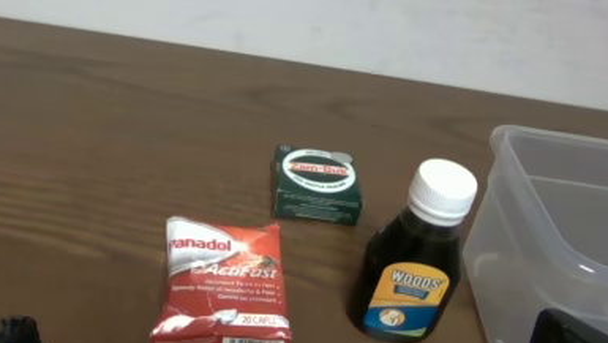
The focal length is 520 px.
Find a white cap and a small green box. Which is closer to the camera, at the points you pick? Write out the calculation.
White cap: at (444, 187), depth ≈ 23.9 cm
Small green box: at (318, 190), depth ≈ 36.8 cm
Comparison: 23.9 < 36.8
Answer: white cap
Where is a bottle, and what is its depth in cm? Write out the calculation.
Position in the image: (408, 280)
Opposite edges: (379, 232), (458, 272)
Size in the image = √((458 − 379)² + (272 − 232)²) = 89 px
Physical size ≈ 4.4 cm
Distance from the camera = focal length × physical size / size in the image = 520 × 4.4 / 89 = 25.7 cm
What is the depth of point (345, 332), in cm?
29.9
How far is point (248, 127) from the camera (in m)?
0.477
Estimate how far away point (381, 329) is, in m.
0.292
